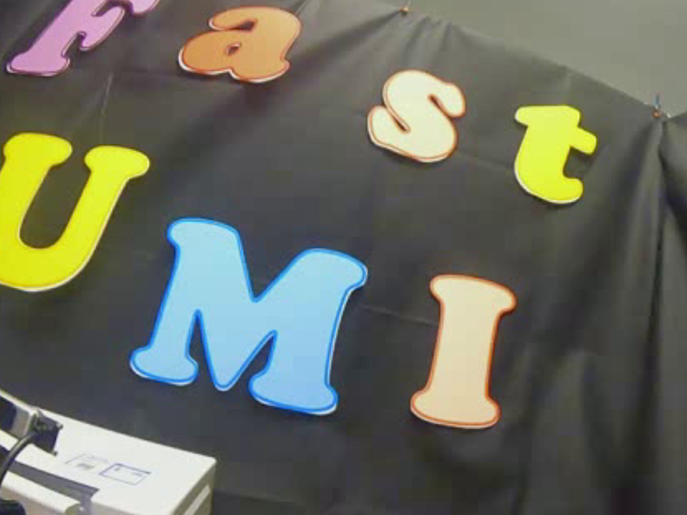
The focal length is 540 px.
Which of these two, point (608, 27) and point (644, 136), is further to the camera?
point (608, 27)

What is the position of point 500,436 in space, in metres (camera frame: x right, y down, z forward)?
(0.265, 0.351, 0.839)

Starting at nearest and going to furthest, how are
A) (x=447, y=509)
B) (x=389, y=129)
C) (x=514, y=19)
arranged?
(x=447, y=509)
(x=389, y=129)
(x=514, y=19)

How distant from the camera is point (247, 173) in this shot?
37.06 inches

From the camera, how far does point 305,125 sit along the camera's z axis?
98.8 cm

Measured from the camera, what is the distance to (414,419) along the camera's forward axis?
33.04 inches

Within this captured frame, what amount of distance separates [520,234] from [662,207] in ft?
1.105

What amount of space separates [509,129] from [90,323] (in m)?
0.902

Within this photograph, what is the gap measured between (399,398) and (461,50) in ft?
2.833

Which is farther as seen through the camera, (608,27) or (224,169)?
(608,27)

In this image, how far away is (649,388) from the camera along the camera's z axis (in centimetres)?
79.0

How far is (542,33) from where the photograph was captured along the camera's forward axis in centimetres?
134.4

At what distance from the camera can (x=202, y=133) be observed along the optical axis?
3.129 feet

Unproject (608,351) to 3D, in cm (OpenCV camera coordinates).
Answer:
(48.3, 19.0, 87.0)

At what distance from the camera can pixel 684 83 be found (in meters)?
1.291

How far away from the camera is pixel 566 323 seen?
91.3 cm

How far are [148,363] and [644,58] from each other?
1.576 m

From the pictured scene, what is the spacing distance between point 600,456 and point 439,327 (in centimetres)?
39.4

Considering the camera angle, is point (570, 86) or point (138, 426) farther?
point (570, 86)

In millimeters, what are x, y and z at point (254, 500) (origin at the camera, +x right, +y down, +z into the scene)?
(-167, 422, 764)

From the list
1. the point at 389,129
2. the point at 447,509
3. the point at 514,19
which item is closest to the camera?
the point at 447,509

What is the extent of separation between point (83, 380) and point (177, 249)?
0.289 meters

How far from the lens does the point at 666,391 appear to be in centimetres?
75.2
